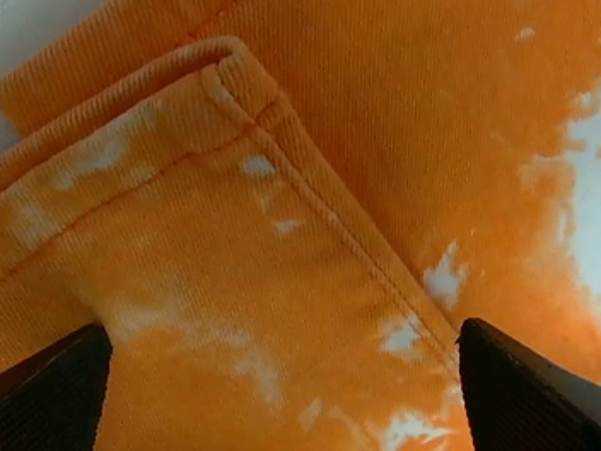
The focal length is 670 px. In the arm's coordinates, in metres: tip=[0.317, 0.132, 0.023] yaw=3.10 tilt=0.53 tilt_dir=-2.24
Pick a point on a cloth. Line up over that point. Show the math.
Cloth: at (398, 108)
Going straight down, the gripper lands at: (264, 315)
Gap right in the picture: about 0.030 m
Gap up in the picture: about 0.046 m
Picture right, in the arm's axes = (cos(yaw), sin(yaw)) = (cos(3.10), sin(3.10)) = (-0.999, 0.042)
Picture up, in the arm's axes = (-sin(yaw), cos(yaw)) = (-0.042, -0.999)
Move = gap right * picture right + gap up * picture up = 0.030 * (-0.999, 0.042) + 0.046 * (-0.042, -0.999) = (-0.032, -0.045) m
New position = tip + move = (0.317, 0.132) + (-0.032, -0.045) = (0.285, 0.087) m
Length of the move = sqrt((-0.032)^2 + (-0.045)^2) = 0.055 m
Already lined up (within 0.02 m)? 0.055 >= 0.02, so no
